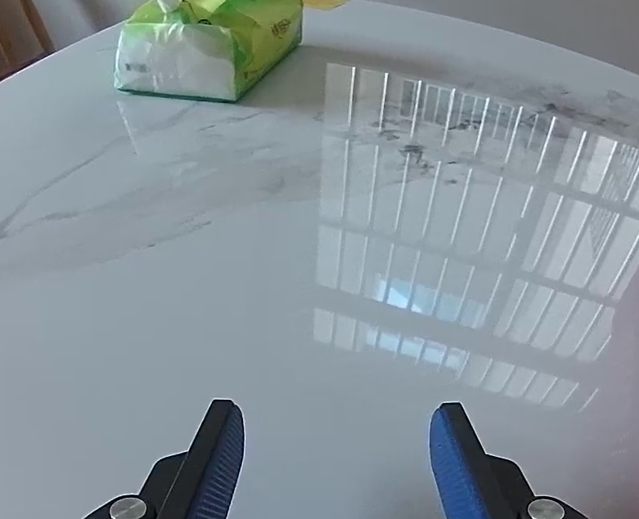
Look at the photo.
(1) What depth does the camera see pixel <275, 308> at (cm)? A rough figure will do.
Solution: Around 18 cm.
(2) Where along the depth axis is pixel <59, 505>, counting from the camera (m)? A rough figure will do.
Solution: Around 0.12 m.
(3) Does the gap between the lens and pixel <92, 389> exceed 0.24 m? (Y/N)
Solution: N.
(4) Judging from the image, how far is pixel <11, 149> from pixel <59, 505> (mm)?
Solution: Around 239 mm.
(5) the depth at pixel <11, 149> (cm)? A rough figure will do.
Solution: Around 27 cm.
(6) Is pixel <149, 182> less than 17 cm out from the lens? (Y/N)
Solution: N.
